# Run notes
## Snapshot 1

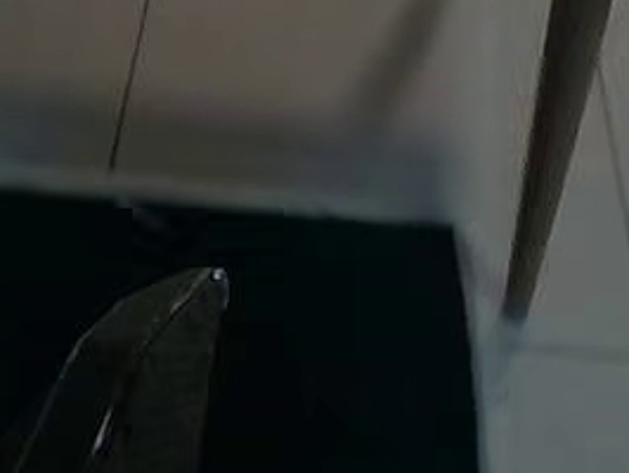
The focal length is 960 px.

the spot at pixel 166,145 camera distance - 98.4 cm.
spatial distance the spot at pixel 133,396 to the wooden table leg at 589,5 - 62.7 cm.
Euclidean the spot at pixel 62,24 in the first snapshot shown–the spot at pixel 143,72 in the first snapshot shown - 10.6 cm.
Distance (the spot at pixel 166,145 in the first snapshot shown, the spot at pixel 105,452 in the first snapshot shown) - 91.9 cm.
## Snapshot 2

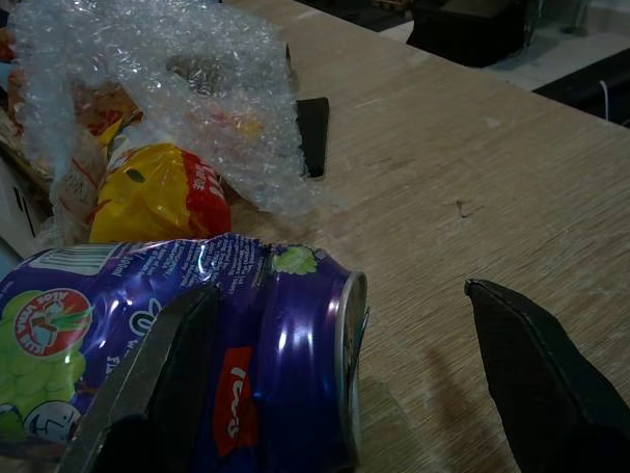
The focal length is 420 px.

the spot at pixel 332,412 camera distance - 8.5 cm.
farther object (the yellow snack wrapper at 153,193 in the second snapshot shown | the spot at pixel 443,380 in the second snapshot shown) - The yellow snack wrapper at 153,193 in the second snapshot shown.
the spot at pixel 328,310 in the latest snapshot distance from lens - 9.9 cm.
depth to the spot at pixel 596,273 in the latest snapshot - 13.5 cm.
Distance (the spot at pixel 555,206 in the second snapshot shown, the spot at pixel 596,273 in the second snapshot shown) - 3.3 cm.
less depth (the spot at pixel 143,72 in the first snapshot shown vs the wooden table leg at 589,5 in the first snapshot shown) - The wooden table leg at 589,5 in the first snapshot shown.
